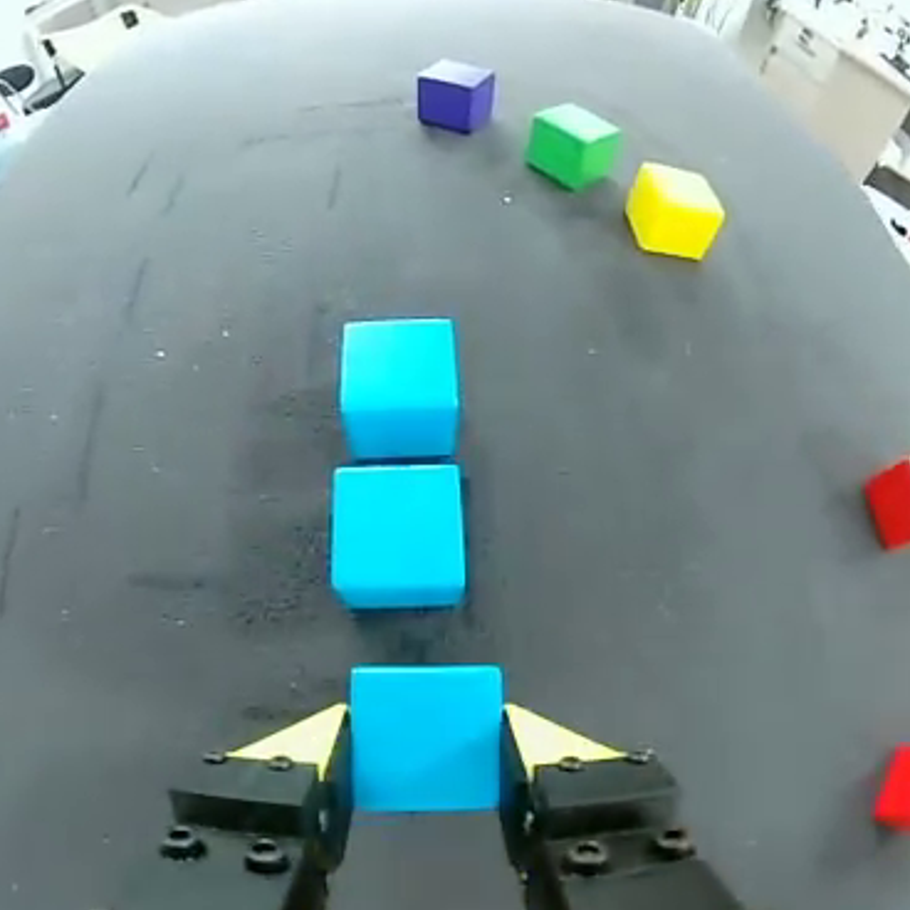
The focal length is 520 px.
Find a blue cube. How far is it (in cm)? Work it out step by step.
Position in the image: (396, 552)
Opposite edges: (333, 539), (464, 535)
Span in pixels = √((464 − 333)² + (539 − 535)²) = 131 px
Actual span ≈ 3.1 cm
Depth = focal length × actual span / span in pixels = 520 × 3.1 / 131 = 12.3 cm
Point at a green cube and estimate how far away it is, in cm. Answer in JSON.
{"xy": [574, 144], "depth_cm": 17.9}
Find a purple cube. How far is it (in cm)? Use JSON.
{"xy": [453, 90], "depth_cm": 19.2}
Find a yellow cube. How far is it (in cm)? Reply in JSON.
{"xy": [673, 206], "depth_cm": 16.4}
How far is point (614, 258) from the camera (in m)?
0.188
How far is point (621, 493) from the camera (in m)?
0.156
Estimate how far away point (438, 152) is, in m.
0.211
